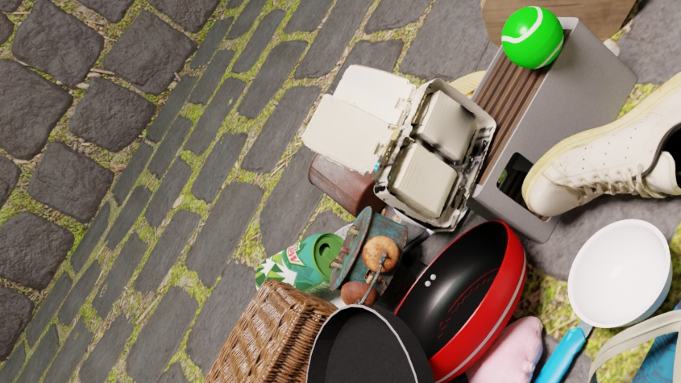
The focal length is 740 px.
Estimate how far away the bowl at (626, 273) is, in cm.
70.1
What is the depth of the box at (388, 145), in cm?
77.4
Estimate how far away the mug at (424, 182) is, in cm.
97.4
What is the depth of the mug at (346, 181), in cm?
113.6
